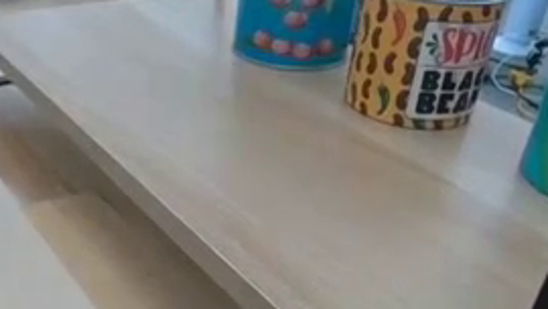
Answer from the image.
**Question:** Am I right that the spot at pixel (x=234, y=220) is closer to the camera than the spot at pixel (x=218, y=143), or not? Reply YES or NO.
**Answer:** YES.

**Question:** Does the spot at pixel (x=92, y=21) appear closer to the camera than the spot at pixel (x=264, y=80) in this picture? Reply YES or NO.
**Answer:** NO.

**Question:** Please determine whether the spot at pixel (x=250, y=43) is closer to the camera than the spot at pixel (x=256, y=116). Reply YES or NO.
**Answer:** NO.

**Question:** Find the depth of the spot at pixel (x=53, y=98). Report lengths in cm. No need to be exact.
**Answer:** 33 cm.

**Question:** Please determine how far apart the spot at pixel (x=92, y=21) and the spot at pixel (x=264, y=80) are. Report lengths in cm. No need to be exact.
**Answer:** 14 cm.

